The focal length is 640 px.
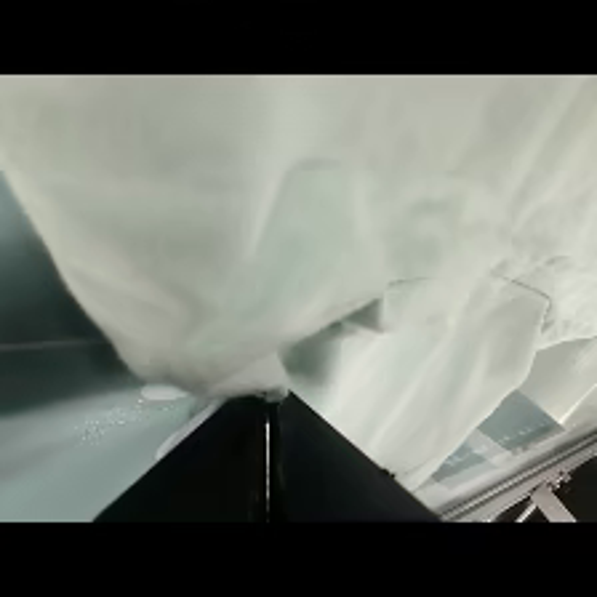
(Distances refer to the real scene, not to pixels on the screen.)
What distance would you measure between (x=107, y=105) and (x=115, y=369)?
0.061 m

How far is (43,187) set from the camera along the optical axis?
104mm

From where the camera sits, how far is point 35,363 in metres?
0.127

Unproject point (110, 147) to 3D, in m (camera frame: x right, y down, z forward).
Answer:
(-0.028, -0.027, 0.107)

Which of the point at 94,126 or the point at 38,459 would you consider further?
the point at 38,459

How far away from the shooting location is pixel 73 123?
101mm

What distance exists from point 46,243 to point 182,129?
3.1 centimetres

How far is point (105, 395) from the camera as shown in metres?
0.145

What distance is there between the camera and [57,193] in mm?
106

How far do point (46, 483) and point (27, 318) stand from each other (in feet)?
0.174

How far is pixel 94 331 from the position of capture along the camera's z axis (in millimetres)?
131

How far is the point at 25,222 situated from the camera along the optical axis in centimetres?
10.6

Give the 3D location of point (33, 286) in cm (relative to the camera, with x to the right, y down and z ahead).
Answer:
(-4.4, -0.4, 11.6)

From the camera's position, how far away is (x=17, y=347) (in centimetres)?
12.1

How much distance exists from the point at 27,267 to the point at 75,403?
1.57 inches

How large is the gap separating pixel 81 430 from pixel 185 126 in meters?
0.076

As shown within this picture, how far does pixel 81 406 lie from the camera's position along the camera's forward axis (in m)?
0.142

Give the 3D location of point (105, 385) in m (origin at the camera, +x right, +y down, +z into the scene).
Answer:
(-0.038, 0.017, 0.142)
